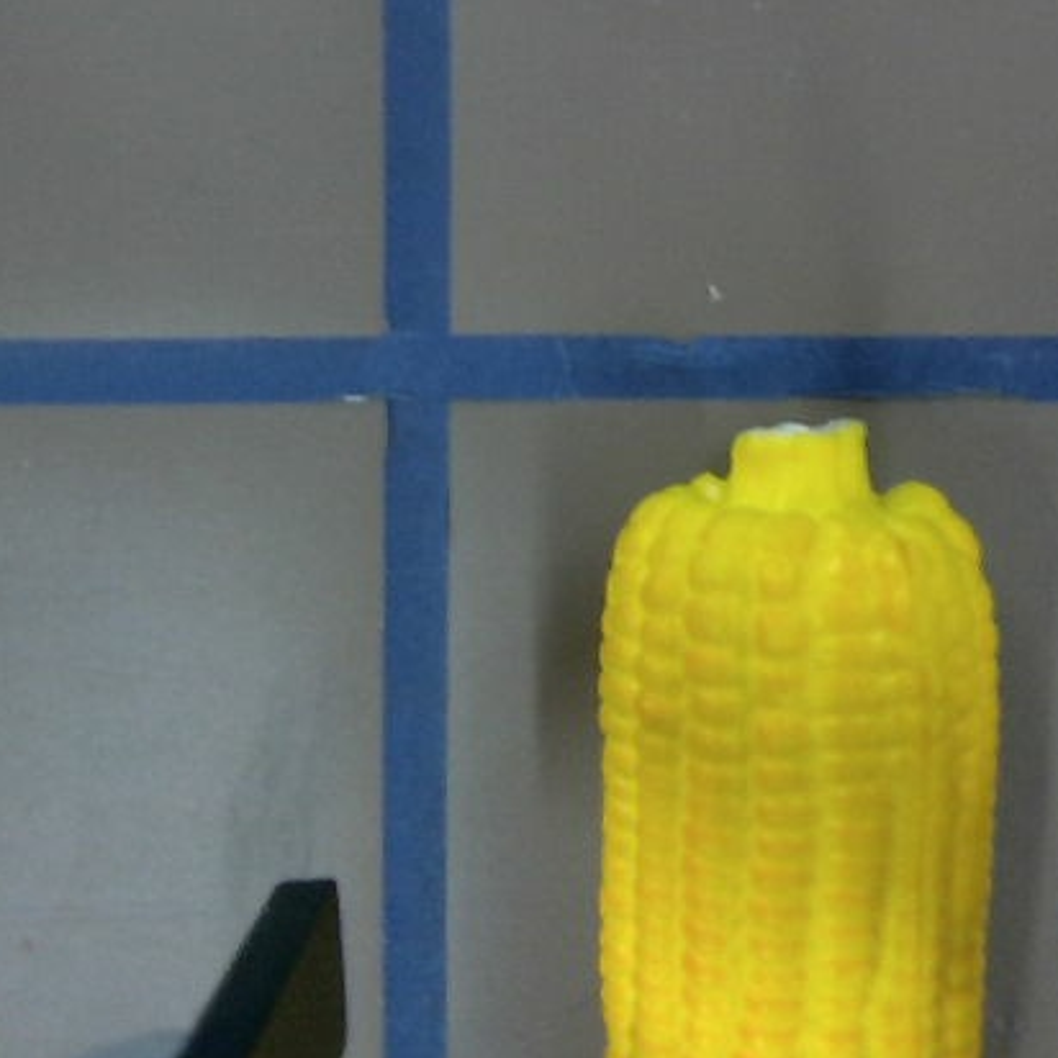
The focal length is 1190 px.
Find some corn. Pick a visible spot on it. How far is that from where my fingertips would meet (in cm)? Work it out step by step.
Where the fingertips would meet: at (697, 901), depth ≈ 16.0 cm
Corn: at (799, 679), depth ≈ 14.1 cm
Forward = object depth - fingertip depth = 14.1 - 16.0 = -1.9 cm
Right of the fingertips ≈ 1.1 cm
Down from the fingertips ≈ -3.3 cm
Distance = sqrt(forward^2 + right^2 + down^2) = sqrt((-1.9)^2 + 1.1^2 + (-3.3)^2) = 4.0 cm
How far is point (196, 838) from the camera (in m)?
0.186
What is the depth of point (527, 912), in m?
0.185
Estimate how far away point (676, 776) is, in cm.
14.5
